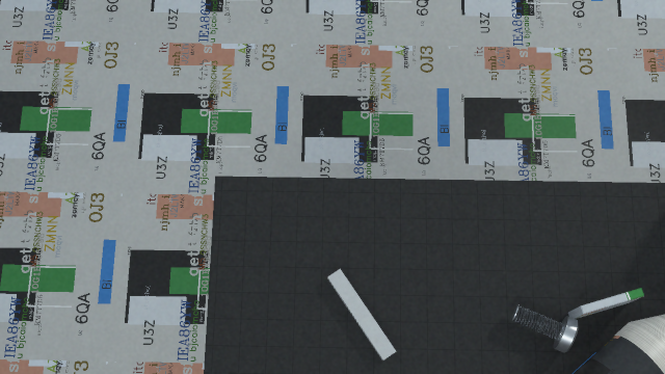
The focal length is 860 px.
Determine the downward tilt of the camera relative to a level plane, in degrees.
74
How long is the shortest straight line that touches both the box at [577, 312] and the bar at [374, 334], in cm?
15.6
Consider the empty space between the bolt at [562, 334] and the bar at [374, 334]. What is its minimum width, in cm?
10.3
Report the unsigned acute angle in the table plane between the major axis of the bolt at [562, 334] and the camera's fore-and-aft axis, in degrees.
64
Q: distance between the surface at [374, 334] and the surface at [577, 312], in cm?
17.3
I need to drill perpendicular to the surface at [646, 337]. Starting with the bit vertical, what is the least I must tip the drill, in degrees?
33
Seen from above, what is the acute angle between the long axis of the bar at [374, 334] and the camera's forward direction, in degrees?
31
